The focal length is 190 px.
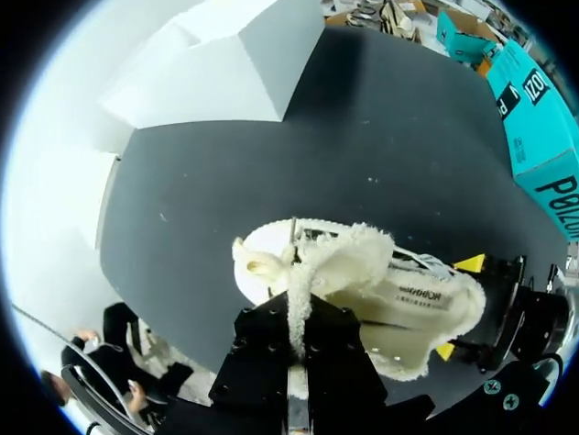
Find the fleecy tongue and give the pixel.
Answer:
(300,283)

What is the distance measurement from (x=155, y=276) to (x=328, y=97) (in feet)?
1.231

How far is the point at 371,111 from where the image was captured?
0.686 ft

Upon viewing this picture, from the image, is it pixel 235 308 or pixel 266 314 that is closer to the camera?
pixel 266 314

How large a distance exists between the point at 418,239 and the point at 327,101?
0.677 ft

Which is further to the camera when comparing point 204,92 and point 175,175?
point 175,175

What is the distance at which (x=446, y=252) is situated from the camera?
0.544ft

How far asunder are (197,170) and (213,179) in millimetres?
38

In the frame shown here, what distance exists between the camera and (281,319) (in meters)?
0.079

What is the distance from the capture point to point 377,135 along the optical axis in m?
0.203

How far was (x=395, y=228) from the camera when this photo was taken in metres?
0.186

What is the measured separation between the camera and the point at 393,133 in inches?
7.83

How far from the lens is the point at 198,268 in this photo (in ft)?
0.757

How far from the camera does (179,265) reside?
239mm

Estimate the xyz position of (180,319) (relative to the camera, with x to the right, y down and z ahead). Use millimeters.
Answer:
(-168, 153, 230)

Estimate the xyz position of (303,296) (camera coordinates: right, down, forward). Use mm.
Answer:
(6, 37, 85)

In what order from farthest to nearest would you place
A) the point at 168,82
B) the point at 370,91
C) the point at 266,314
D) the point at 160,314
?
the point at 160,314 > the point at 370,91 > the point at 168,82 > the point at 266,314

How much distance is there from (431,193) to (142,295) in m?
0.470
